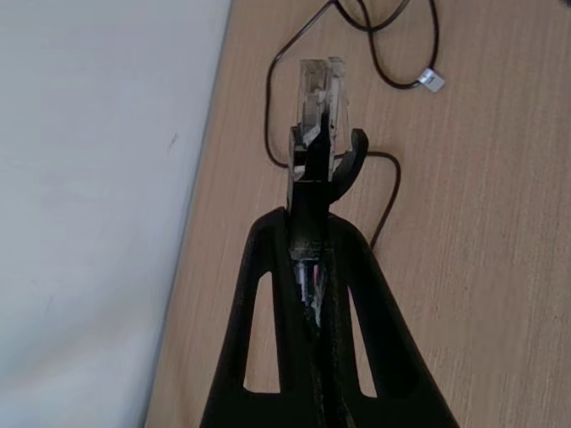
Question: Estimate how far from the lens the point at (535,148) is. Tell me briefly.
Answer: Estimated at 37.9 cm.

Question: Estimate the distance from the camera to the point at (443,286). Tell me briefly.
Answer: Looks like 38.7 cm.

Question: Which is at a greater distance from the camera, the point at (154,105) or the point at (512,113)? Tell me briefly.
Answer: It's the point at (154,105).

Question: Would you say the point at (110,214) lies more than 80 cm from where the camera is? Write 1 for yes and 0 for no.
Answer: 0

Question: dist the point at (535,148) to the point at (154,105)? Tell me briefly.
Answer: Looks like 30.5 cm.

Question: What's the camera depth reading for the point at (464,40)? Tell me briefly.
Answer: Maybe 43.8 cm.

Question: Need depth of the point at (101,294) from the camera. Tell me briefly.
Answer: It's 44.0 cm away.

